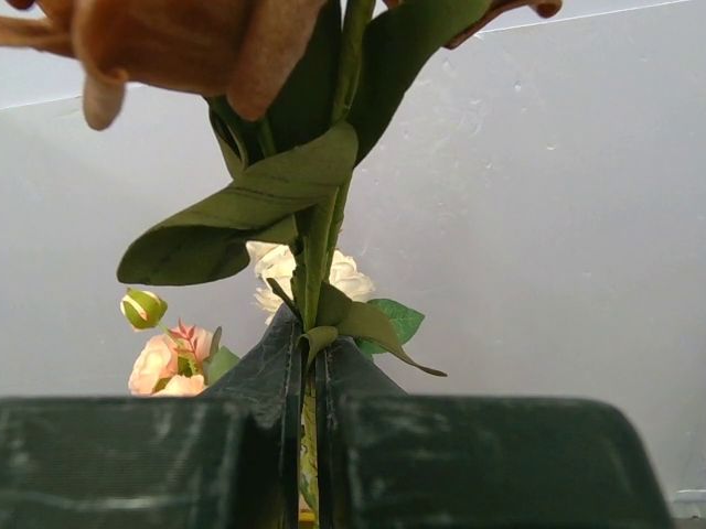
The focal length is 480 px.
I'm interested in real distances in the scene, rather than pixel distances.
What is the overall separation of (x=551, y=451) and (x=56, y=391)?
75.4cm

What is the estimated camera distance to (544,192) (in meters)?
0.487

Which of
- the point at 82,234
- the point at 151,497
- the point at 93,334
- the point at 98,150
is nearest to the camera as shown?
the point at 151,497

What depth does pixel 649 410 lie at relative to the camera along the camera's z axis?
23.14 inches

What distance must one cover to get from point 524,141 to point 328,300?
1.341 feet

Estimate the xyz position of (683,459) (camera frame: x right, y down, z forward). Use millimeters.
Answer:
(408, 241, 614)

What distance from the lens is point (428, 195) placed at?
1.631 feet

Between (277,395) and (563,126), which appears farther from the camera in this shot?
(563,126)

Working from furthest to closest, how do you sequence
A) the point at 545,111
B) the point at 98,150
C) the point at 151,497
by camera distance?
the point at 98,150 → the point at 545,111 → the point at 151,497

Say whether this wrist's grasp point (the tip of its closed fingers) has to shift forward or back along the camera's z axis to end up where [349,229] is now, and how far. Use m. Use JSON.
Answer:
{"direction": "forward", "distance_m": 0.369}

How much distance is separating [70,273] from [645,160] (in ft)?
2.093

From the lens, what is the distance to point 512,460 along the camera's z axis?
0.033m

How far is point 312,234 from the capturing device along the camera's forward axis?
0.106 meters

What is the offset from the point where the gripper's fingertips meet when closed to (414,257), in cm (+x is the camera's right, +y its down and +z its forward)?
(7.9, -2.5, 37.7)

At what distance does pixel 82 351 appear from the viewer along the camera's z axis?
60.3cm

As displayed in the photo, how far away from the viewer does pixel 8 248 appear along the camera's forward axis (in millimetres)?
547

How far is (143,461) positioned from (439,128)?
0.471m

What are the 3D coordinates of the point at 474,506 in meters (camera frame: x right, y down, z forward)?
(0.008, 0.015, 0.031)

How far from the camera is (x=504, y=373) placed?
0.579m

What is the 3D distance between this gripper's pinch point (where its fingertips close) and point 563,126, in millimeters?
403

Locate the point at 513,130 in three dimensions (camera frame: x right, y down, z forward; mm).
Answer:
(152, -128, 464)

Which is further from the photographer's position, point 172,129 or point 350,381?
point 172,129

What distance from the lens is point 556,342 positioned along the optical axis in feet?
1.830

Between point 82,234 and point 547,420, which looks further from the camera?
point 82,234

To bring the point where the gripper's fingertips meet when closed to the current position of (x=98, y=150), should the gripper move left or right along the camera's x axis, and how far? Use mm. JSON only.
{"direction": "left", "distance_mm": 261}

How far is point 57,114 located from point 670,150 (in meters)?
0.610

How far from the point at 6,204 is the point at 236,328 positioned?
0.305m
